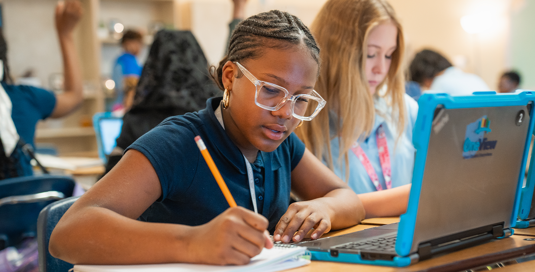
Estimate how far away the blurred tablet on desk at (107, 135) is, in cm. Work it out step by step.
Edges: (97, 112), (106, 164)
Real span ≈ 38.3 cm
Span in pixels = √((106 - 97)² + (164 - 112)²) = 53 px
Focal length ≈ 480 px
Depth = focal length · real span / span in pixels = 480 · 38.3 / 53 = 346.9 cm
